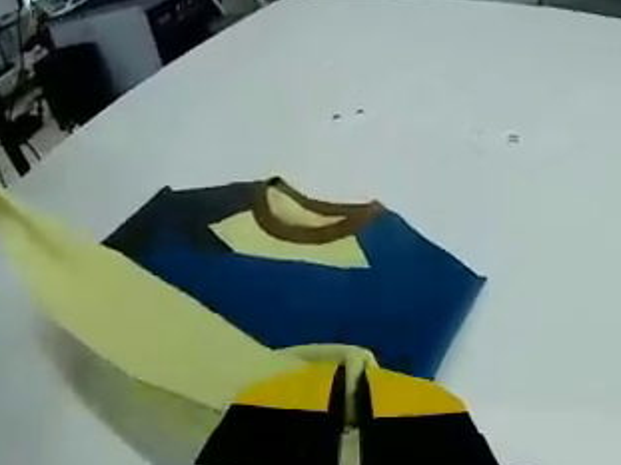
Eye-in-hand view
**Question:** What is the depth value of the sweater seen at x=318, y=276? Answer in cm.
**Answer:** Approximately 35.2 cm.

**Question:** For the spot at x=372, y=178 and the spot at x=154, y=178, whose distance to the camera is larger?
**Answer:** The spot at x=154, y=178.

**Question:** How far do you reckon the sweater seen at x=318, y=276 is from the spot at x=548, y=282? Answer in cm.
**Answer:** Approximately 19.1 cm.

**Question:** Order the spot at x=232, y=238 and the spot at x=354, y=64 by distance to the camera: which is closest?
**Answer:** The spot at x=232, y=238.

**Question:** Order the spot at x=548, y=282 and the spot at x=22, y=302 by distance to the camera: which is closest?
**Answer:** The spot at x=548, y=282.

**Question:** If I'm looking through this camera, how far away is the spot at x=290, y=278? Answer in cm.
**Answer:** Approximately 35.6 cm.

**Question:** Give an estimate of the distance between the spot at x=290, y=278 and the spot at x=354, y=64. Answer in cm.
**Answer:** Approximately 43.9 cm.

